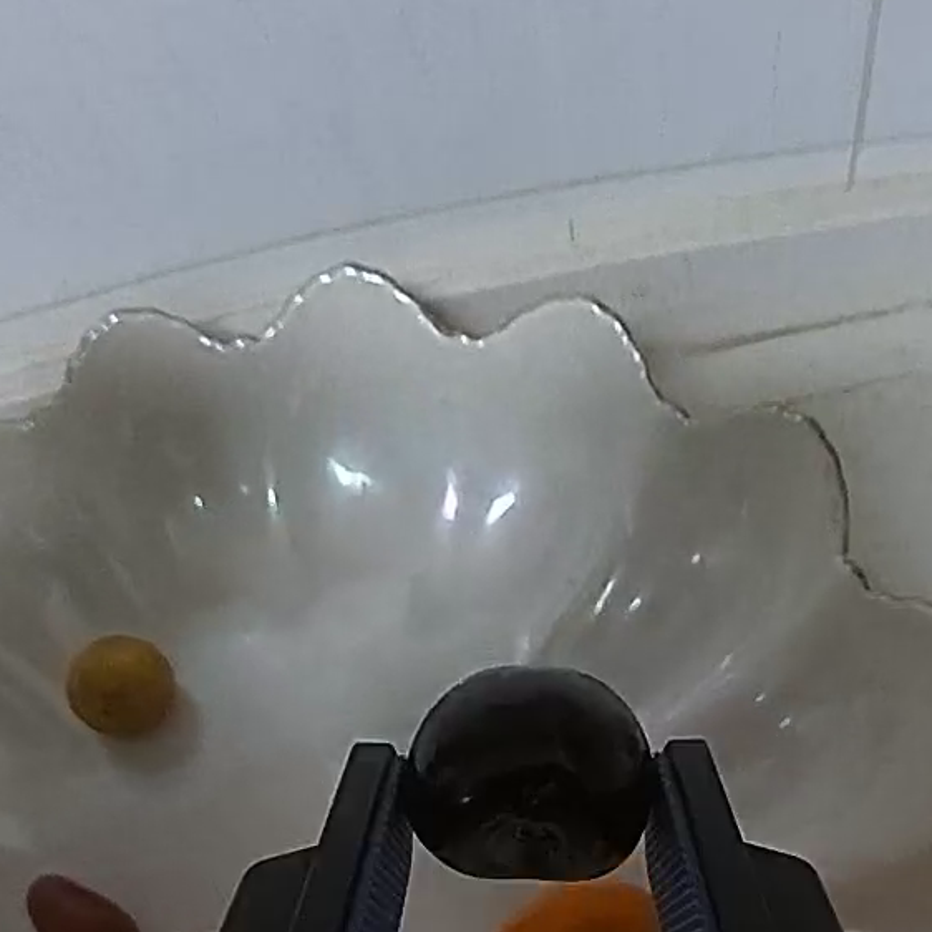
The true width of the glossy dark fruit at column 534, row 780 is 29 mm.
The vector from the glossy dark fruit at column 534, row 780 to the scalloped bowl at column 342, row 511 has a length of 166 mm.
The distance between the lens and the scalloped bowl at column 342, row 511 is 267 mm.
